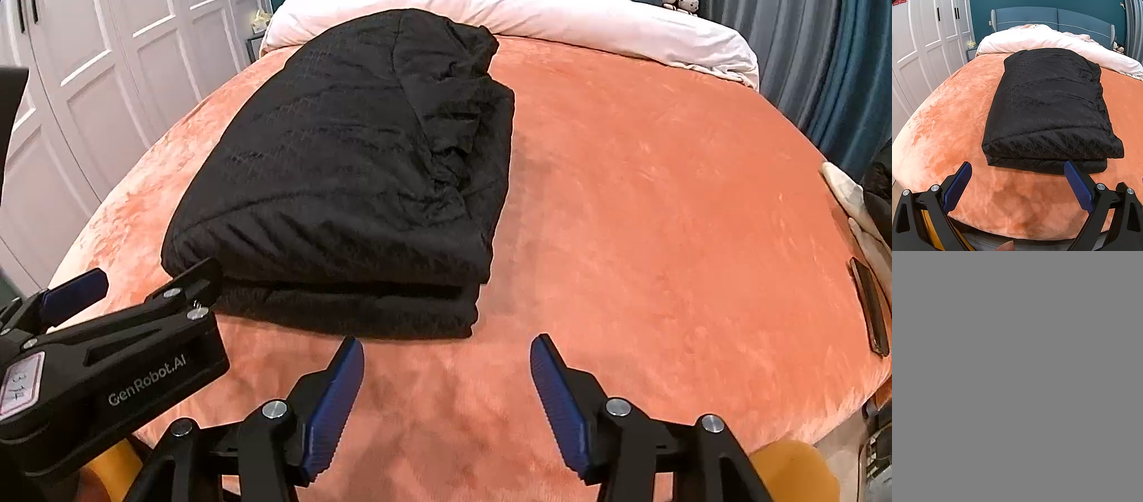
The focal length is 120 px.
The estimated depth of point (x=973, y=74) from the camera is 599 millimetres.
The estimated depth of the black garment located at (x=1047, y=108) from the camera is 171 millimetres.
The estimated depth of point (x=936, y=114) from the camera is 369 millimetres.
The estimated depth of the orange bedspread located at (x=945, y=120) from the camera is 344 millimetres.
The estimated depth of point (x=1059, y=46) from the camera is 767 millimetres.
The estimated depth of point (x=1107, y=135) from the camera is 136 millimetres.
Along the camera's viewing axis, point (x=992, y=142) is 174 millimetres out.
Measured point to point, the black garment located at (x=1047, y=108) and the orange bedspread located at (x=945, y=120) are 332 millimetres apart.
